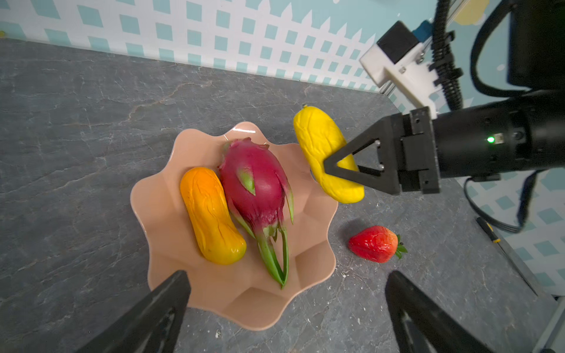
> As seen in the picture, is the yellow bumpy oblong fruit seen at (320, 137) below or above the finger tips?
above
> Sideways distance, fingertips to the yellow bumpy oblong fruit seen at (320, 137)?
right by 4.2 cm
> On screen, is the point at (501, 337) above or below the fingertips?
below
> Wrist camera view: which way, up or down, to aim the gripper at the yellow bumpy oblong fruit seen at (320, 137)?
up
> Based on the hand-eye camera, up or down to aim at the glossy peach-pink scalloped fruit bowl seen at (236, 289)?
down
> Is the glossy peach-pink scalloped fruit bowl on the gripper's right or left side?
left
